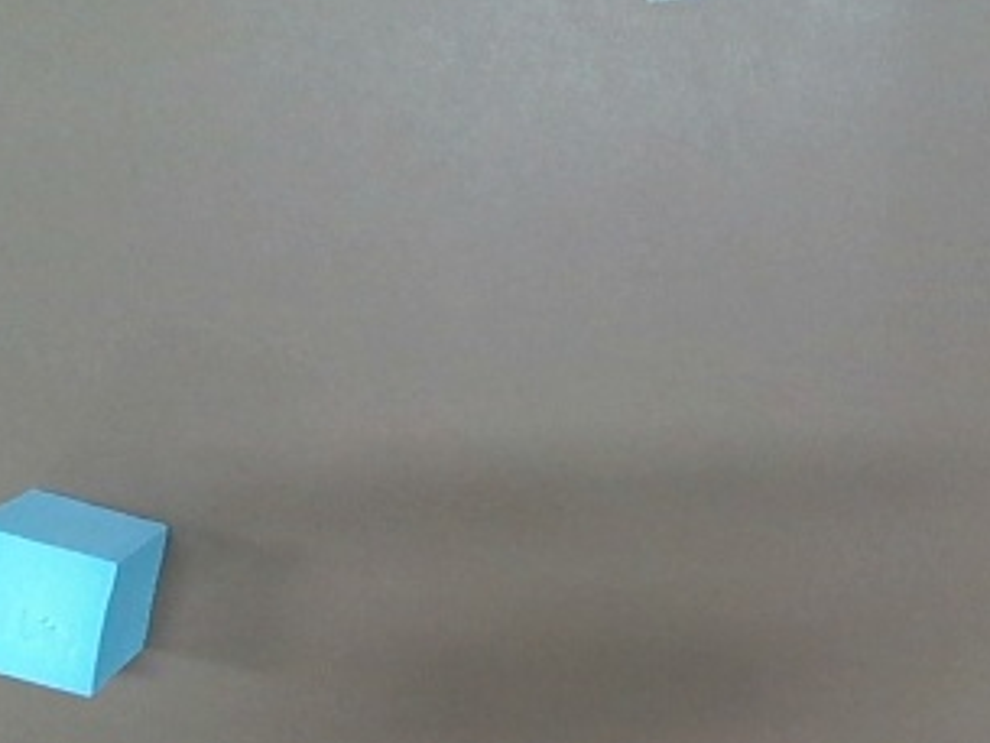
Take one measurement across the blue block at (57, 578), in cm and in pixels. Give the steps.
Actual size ≈ 7.8 cm
Edge pixels: (32, 680), (77, 500)
Size in the image = √((77 − 32)² + (680 − 500)²) = 186 px
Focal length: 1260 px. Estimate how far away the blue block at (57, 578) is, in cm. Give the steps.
Depth = focal length × actual size / size in the image = 1260 × 7.8 / 186 = 52.8 cm
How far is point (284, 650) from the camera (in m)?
0.568
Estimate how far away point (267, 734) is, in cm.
57.7
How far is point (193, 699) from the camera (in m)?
0.574
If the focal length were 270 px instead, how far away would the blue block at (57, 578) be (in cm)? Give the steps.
Depth = focal length × actual size / size in the image = 270 × 7.8 / 186 = 11.3 cm
